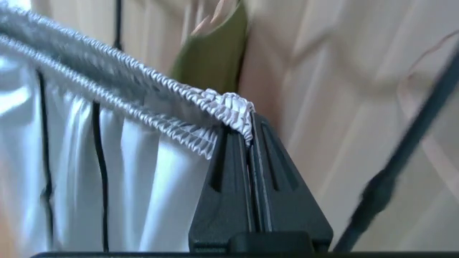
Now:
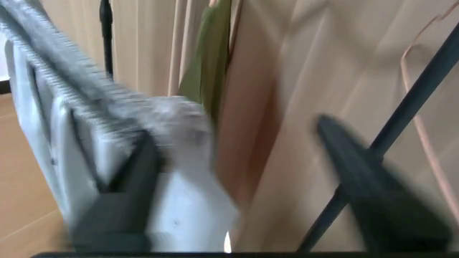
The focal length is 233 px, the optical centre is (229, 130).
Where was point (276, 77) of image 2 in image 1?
[279, 106]
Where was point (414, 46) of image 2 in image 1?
[412, 74]
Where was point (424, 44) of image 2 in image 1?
[419, 74]
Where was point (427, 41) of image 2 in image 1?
[421, 71]
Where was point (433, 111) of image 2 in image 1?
[434, 137]
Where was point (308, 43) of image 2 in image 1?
[310, 74]
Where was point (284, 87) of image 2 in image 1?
[287, 116]
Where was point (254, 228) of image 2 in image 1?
out of view
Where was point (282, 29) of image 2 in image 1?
[285, 62]
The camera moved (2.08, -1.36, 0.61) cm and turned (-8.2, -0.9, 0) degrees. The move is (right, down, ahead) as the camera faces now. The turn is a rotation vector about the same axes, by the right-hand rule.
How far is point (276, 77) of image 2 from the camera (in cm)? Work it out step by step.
Same point in image 1: (279, 106)
Lens distortion: small
Without the rotation = (279, 106) rotated by (8.2, 0.9, 0) degrees = (284, 71)
Disparity in x = 284 - 276 = 8 px, too small to triangulate
Depth by eye ≈ 55.8 cm
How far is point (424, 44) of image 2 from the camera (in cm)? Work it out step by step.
Same point in image 1: (419, 74)
Lens distortion: small
Without the rotation = (419, 74) rotated by (8.2, 0.9, 0) degrees = (434, 36)
Disparity in x = 434 - 424 = 10 px
Pixels from centre = 434 - 229 = 205 px
Depth = (focal length × move right - pixels from centre × move ahead) / disparity = (233 × 2.08 - 205 × 0.61) / 10 = (484.64 - 125.05) / 10 = 359.59 / 10 = 36.0 cm
